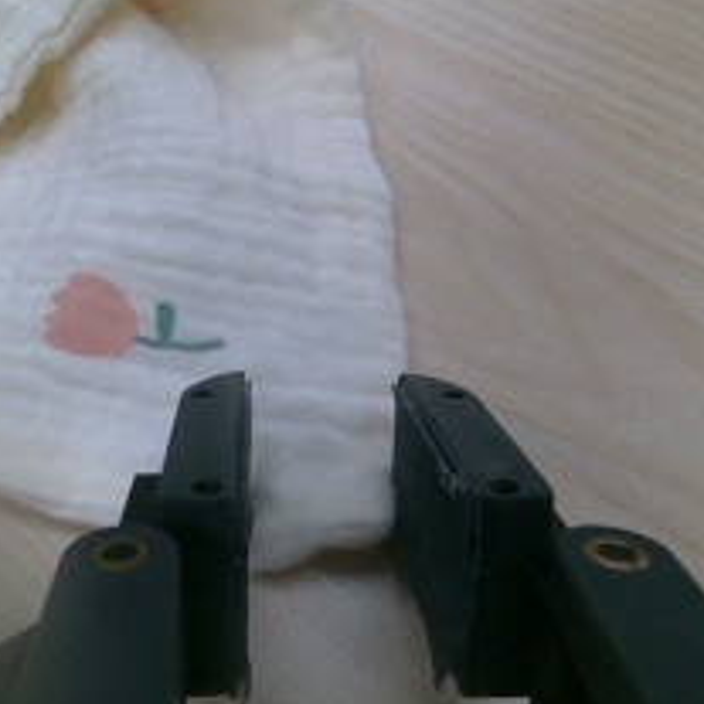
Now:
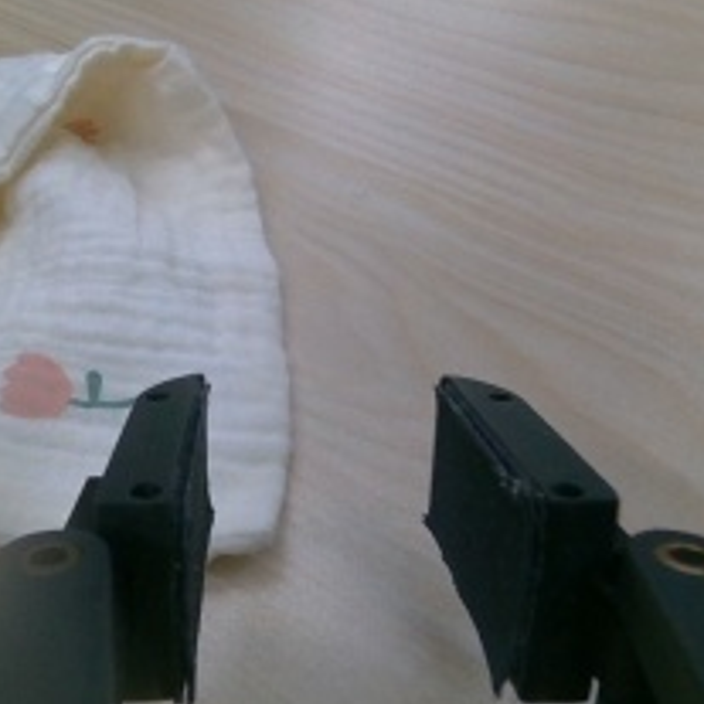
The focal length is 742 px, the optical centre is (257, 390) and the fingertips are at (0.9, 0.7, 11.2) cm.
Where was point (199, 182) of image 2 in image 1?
[293, 79]
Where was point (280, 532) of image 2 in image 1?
[397, 520]
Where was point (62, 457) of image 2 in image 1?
[124, 407]
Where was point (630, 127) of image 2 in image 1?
out of view
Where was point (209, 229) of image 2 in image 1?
[306, 136]
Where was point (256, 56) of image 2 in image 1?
out of view
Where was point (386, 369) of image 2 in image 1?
[524, 324]
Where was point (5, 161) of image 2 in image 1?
[58, 32]
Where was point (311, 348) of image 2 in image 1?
[431, 293]
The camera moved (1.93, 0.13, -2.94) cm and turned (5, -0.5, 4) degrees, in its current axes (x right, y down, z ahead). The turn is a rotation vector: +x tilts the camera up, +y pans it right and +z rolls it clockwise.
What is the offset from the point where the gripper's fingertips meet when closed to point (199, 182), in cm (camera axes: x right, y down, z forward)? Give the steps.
Same point in image 1: (293, 79)
Lens distortion: small
Corrected for the turn = (293, 79) rotated by (-5, 0.5, -4) degrees = (279, 151)
Parallax in x = 279 - 199 = 80 px
Pixels from centre = 279 - 257 = 22 px
Depth = (focal length * move right - pixels from centre * move ahead) / parallax = (742 * 1.93 - 22 * (-2.94)) / 80 = (1432.06 - (-64.68)) / 80 = 1496.74 / 80 = 18.7 cm
Right of the camera = (x - centre x) * depth / focal length = (199 - 257) * 18.7 / 742 = -1.5 cm
Down from the camera = (y - centre y) * depth / focal length = (182 - 390) * 18.7 / 742 = -5.2 cm
From the fingertips = (right, down, depth) - fingertips = (-1.5, -5.2, 18.7) - (0.9, 0.7, 11.2) = (-2.4, -5.9, 7.5) cm
Would closing now pinch that exact spot? no
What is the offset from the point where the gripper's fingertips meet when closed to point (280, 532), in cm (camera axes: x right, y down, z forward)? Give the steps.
Same point in image 1: (397, 520)
Lens distortion: small
Corrected for the turn = (397, 520) rotated by (-5, 0.5, -4) degrees = (418, 578)
Parallax in x = 418 - 280 = 138 px
Pixels from centre = 418 - 257 = 161 px
Depth = (focal length * move right - pixels from centre * move ahead) / parallax = (742 * 1.93 - 161 * (-2.94)) / 138 = (1432.06 - (-473.34)) / 138 = 1905.4 / 138 = 13.8 cm
Right of the camera = (x - centre x) * depth / focal length = (280 - 257) * 13.8 / 742 = 0.4 cm
Down from the camera = (y - centre y) * depth / focal length = (532 - 390) * 13.8 / 742 = 2.6 cm
From the fingertips = (right, down, depth) - fingertips = (0.4, 2.6, 13.8) - (0.9, 0.7, 11.2) = (-0.5, 1.9, 2.6) cm
Would closing now pinch that exact spot? no
